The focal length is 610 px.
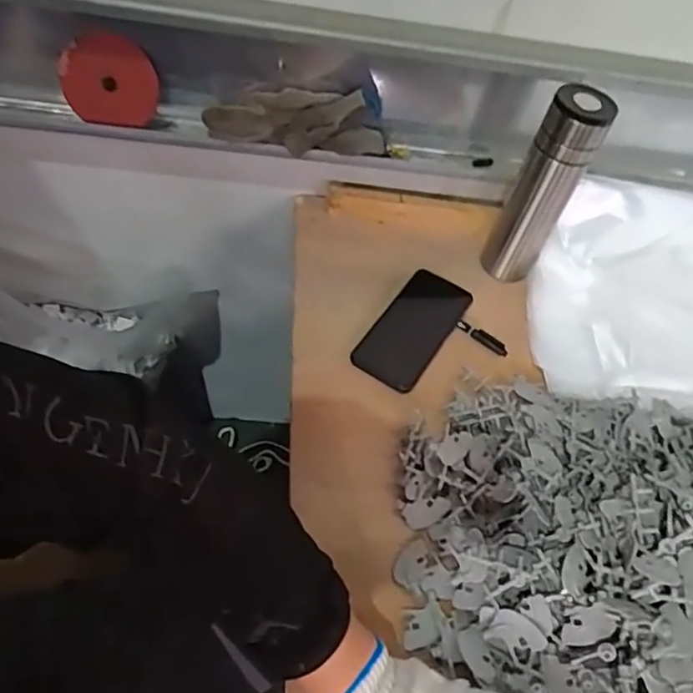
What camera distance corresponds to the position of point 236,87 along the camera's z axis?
2.329 feet

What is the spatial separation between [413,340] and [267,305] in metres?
0.363

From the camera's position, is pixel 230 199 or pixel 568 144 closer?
pixel 568 144

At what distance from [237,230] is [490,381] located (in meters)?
0.427

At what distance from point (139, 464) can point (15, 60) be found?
54.2 cm

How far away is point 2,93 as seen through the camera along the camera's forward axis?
701 mm

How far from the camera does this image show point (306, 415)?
627 mm

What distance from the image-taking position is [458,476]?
589mm

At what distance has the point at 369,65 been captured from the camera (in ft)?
2.191

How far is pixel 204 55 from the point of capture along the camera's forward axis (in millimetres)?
653

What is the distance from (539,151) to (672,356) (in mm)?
264

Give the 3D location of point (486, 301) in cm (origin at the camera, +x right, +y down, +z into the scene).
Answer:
(17.2, -5.5, 75.3)

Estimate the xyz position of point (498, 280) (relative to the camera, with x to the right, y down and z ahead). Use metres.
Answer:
(0.192, -0.083, 0.775)

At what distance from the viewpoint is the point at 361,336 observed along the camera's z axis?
2.256 ft

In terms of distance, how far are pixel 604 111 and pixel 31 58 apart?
601 millimetres

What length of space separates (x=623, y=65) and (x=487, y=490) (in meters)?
0.490

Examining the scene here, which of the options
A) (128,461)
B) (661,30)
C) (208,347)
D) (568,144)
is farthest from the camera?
(208,347)

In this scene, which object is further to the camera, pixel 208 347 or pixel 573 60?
pixel 208 347

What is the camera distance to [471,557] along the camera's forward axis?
20.43 inches

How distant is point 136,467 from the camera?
0.347 m

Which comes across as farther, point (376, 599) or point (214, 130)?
point (214, 130)

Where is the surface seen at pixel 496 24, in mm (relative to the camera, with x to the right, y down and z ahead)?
(174, -374, 714)

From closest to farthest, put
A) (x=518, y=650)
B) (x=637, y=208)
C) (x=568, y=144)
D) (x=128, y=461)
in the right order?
(x=128, y=461) → (x=518, y=650) → (x=568, y=144) → (x=637, y=208)
